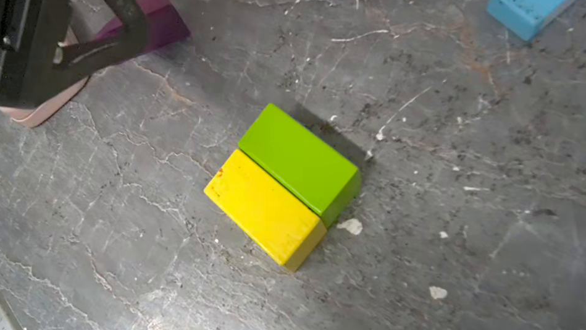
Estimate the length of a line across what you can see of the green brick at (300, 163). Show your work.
Real size ~ 2.8 cm
Edges: (283, 185), (320, 139)
Apparent size = sqrt((320 - 283)**2 + (185 - 139)**2) = 59 px
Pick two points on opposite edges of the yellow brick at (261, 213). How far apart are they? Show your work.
Real size ~ 2.9 cm
Edges: (246, 232), (284, 188)
Apparent size = sqrt((284 - 246)**2 + (232 - 188)**2) = 58 px
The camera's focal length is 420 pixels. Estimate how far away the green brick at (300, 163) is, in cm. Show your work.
Distance from the camera = focal length * real size / apparent size = 420 * 2.8 / 59 = 19.9 cm
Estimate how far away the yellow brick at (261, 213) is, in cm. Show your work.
Distance from the camera = focal length * real size / apparent size = 420 * 2.9 / 58 = 21.0 cm
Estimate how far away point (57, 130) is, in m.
0.309
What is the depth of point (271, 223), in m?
0.209
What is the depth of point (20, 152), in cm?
31.6
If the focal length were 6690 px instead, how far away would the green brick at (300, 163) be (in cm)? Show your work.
Distance from the camera = focal length * real size / apparent size = 6690 * 2.8 / 59 = 317.5 cm
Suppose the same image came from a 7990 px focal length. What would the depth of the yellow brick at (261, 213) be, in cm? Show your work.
Distance from the camera = focal length * real size / apparent size = 7990 * 2.9 / 58 = 399.5 cm
